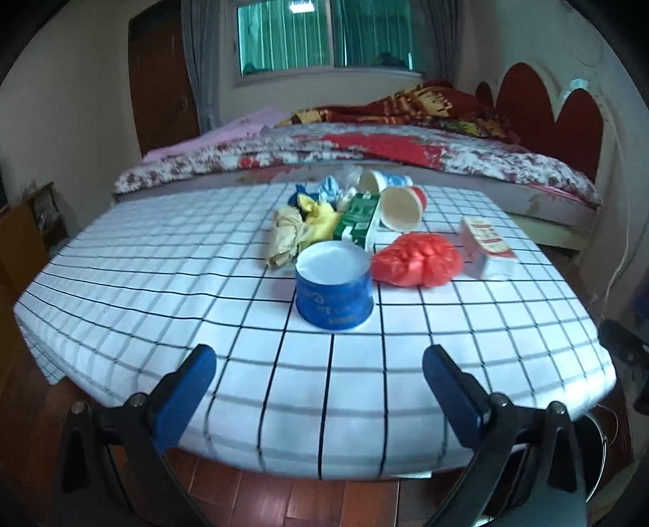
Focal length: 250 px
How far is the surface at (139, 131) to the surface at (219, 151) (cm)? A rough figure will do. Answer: 227 centimeters
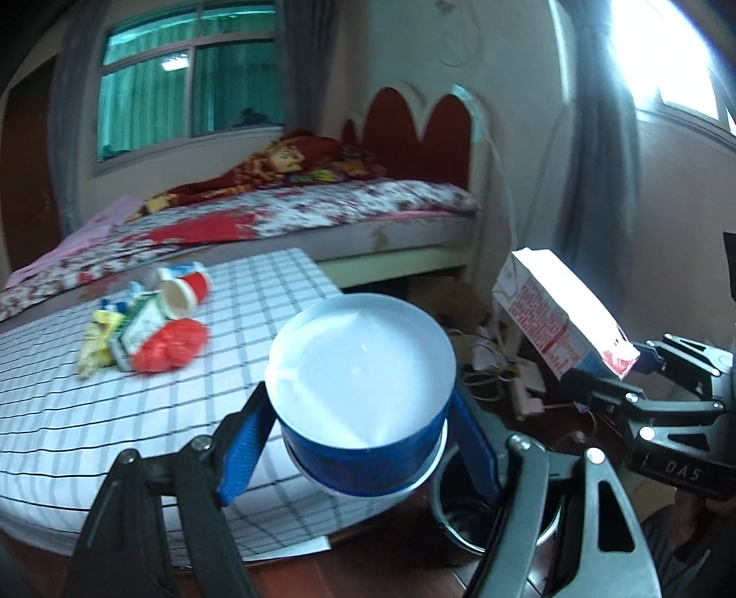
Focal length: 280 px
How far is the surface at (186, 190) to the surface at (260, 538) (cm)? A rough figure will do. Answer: 167 centimeters
